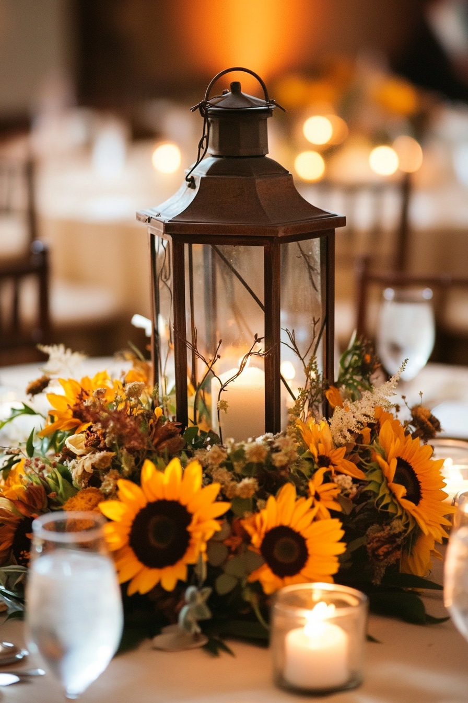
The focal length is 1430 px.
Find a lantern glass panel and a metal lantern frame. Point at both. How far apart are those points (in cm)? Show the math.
Lantern glass panel: pixel (225, 335), depth: about 133.8 cm
Metal lantern frame: pixel (241, 218), depth: about 129.6 cm
Gap across the image: about 10.6 cm
Depth gap = 133.8 - 129.6 = 4.2 cm
Distance = sqrt(gap across the image^2 + depth gap^2) = sqrt(10.6^2 + 4.2^2) = 11.4 cm
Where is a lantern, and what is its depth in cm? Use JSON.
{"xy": [241, 278], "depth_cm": 132.0}
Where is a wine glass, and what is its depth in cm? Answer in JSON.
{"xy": [72, 598], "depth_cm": 102.3}
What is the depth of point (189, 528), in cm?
118.6
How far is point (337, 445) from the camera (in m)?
1.302
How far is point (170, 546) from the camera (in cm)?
118.8
